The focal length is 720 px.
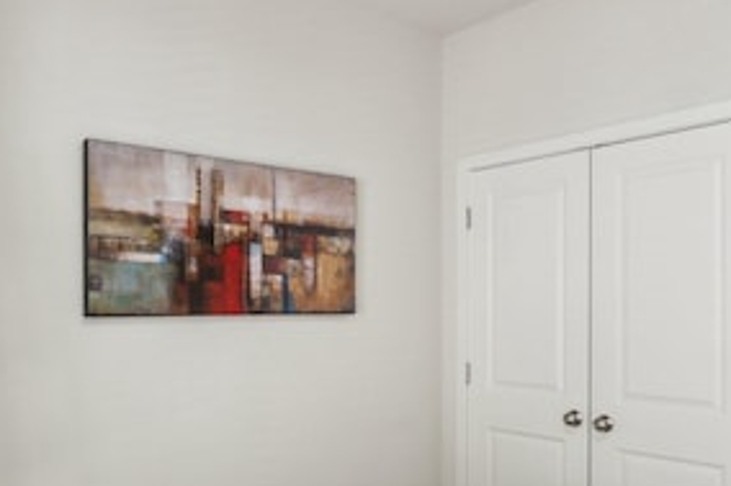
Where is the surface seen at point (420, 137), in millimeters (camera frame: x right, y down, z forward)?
(237, -475, 3461)

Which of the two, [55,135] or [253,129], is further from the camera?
[253,129]

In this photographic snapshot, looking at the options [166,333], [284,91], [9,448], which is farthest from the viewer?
[284,91]

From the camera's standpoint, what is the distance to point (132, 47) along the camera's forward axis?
2464 mm

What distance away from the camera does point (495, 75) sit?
3380mm

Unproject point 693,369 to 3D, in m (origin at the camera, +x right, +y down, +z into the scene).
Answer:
(1.16, 0.46, 2.68)

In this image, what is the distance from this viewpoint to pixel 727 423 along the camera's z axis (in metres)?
2.59

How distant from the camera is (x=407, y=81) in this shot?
3.43 m

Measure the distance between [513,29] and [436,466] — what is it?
6.54 feet

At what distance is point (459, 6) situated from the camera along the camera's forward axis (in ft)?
10.8

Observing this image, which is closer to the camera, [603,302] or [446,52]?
[603,302]

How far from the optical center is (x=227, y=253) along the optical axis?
2.65m

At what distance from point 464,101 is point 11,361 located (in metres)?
2.29

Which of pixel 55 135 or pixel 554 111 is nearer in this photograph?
pixel 55 135

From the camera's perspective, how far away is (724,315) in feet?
8.63

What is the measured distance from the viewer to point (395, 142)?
132 inches

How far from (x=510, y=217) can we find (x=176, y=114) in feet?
4.96

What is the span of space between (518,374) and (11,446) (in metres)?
2.05

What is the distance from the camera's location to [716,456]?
2.60 metres

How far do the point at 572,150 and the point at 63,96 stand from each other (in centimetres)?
196

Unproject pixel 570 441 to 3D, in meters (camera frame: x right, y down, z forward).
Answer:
(0.82, 0.82, 2.99)

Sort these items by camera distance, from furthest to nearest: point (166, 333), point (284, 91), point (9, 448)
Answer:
1. point (284, 91)
2. point (166, 333)
3. point (9, 448)

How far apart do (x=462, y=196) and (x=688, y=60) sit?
105 cm
